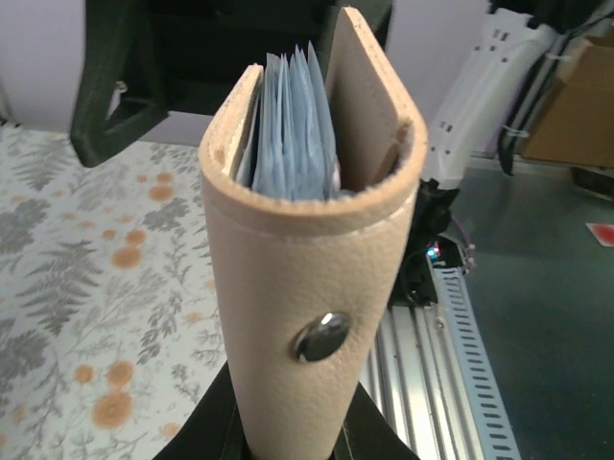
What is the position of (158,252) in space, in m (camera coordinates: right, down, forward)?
(-0.212, 0.032, 0.580)

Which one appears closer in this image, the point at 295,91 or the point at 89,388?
the point at 295,91

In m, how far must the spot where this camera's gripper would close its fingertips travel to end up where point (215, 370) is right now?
0.41

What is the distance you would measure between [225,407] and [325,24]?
5.91 inches

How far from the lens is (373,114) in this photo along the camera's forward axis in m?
0.06

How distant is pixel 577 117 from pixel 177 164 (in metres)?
0.76

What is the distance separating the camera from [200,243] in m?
0.60

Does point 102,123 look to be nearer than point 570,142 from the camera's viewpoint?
Yes

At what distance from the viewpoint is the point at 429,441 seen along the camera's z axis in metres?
0.45

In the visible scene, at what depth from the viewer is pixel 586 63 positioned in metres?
0.75

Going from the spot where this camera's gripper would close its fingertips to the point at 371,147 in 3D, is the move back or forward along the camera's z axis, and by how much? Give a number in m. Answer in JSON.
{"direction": "back", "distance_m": 0.039}

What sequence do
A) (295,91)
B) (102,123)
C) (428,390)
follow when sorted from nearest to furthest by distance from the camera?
(295,91) < (102,123) < (428,390)

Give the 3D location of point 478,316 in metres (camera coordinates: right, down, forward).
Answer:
(0.229, 0.117, 0.573)

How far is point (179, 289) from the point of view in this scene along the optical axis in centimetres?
54.0

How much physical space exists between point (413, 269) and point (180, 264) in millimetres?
329

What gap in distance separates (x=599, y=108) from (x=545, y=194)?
0.19 metres

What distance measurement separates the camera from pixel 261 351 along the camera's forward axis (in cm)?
4.8

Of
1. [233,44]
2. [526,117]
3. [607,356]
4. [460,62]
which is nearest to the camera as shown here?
[233,44]

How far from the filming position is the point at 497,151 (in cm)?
86.5

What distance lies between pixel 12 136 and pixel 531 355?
0.92 m

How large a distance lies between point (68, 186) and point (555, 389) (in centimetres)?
74.8

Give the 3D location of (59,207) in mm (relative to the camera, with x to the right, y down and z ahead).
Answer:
(-386, -35, 617)

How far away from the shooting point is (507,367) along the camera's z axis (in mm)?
521

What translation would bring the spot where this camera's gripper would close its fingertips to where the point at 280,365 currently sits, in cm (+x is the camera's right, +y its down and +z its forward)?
(0.2, -1.8, -4.7)

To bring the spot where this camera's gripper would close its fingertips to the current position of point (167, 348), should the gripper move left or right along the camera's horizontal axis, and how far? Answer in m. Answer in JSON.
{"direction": "left", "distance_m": 0.160}

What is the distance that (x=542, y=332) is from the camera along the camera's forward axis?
1.869 ft
